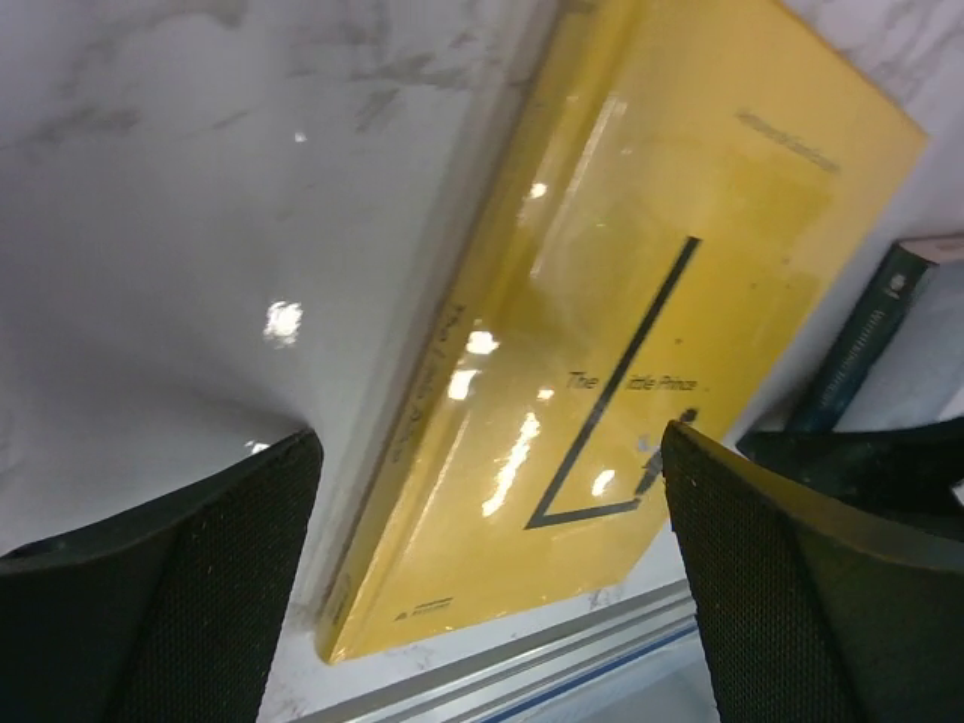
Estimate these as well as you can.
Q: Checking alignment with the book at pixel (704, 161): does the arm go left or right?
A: right
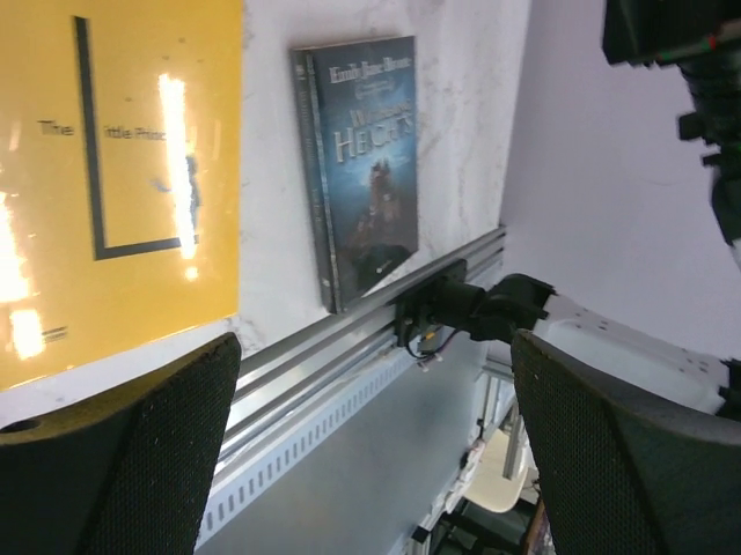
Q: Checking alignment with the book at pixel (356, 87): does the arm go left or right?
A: left
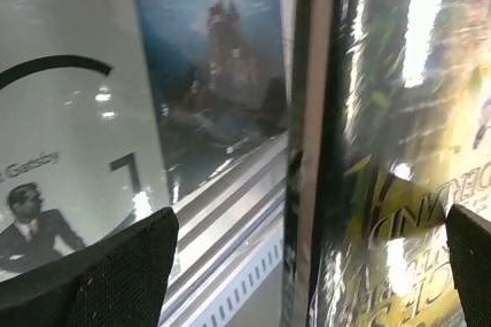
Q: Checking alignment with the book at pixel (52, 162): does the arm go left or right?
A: left
